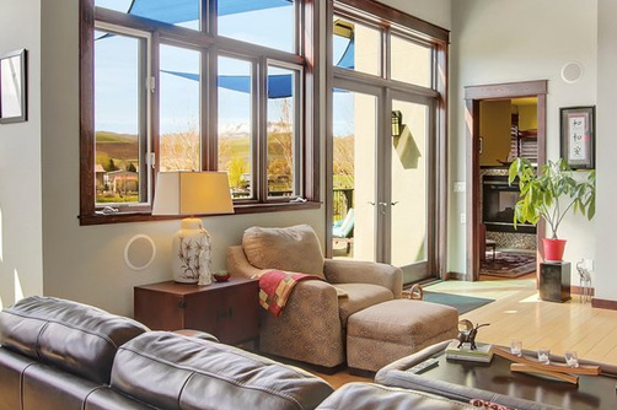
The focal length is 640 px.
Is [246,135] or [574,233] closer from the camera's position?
[246,135]

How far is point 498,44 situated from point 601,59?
1.64 meters

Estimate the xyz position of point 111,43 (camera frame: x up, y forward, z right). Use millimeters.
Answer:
(1048, 4252, -1260)

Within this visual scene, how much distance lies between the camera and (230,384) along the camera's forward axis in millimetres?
1307

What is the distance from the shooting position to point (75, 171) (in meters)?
3.90

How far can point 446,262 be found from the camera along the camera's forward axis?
25.0ft

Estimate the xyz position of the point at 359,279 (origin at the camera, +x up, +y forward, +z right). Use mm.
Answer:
(-568, 4946, 404)

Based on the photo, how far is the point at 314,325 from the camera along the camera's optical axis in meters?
4.12

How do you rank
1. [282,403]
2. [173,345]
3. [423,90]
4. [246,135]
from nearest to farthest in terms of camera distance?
1. [282,403]
2. [173,345]
3. [246,135]
4. [423,90]

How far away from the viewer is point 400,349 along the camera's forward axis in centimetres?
387

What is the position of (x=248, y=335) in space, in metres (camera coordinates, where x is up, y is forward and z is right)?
(-0.85, 4.29, -0.38)

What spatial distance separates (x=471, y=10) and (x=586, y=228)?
2871 mm

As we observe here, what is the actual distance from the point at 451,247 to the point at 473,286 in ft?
2.19

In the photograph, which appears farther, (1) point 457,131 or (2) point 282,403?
(1) point 457,131

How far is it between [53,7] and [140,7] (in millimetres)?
715

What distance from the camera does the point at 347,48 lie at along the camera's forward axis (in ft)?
20.4

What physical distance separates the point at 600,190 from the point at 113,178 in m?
4.22

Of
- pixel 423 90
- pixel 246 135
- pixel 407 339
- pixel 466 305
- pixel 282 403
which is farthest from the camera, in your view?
pixel 423 90

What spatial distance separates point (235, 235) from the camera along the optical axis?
16.0 feet

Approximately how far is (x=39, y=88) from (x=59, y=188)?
0.57m

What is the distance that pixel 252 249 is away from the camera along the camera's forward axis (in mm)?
4626

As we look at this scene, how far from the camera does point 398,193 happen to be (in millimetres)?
7106

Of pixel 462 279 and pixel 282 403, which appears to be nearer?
pixel 282 403
